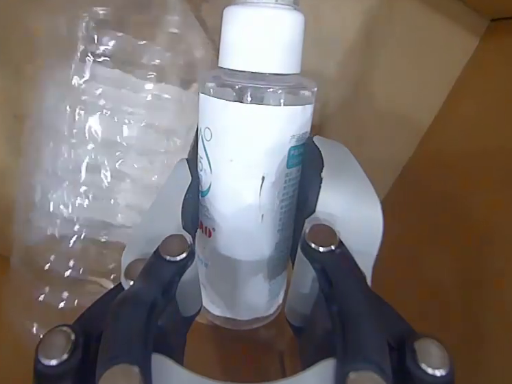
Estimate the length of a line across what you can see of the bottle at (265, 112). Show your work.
Real span ≈ 3.6 cm
Edge pixels: (199, 110), (312, 114)
Span in the image = √((312 - 199)² + (114 - 110)²) = 113 px
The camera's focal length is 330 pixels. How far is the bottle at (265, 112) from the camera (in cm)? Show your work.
Depth = focal length × real span / span in the image = 330 × 3.6 / 113 = 10.5 cm
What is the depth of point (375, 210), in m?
0.09
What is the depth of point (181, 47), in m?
0.14
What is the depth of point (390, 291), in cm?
14.0
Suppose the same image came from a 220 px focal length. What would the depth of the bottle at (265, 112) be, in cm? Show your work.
Depth = focal length × real span / span in the image = 220 × 3.6 / 113 = 7.0 cm
